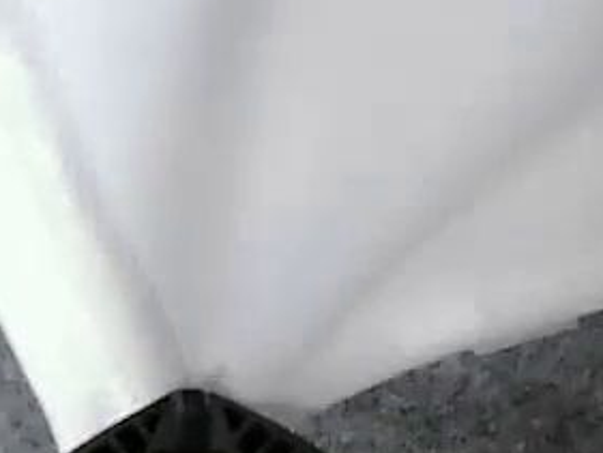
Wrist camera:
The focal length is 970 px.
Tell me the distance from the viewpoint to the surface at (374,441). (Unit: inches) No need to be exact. About 6 inches
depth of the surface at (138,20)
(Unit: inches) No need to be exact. About 5 inches
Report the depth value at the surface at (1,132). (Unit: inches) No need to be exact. About 5 inches
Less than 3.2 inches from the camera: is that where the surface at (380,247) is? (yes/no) No
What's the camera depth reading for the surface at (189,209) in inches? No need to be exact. About 5 inches
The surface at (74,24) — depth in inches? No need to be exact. About 5 inches
